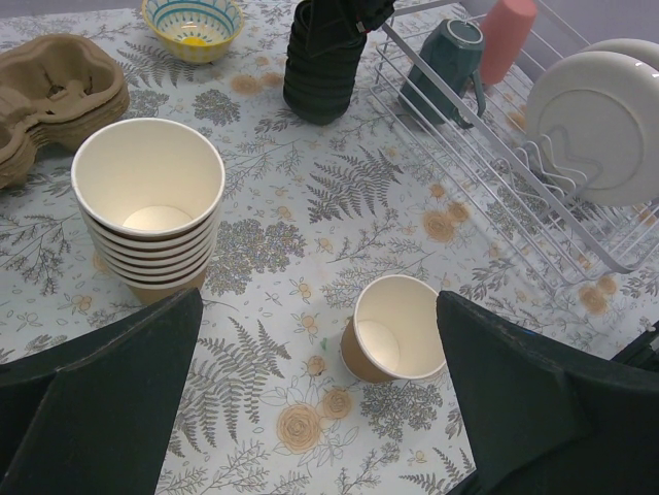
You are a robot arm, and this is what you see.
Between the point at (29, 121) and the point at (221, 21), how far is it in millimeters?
295 millimeters

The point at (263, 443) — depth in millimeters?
346 millimeters

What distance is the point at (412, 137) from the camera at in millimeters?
568 millimeters

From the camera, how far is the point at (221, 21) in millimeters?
544 millimeters

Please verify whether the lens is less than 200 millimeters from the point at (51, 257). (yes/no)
No

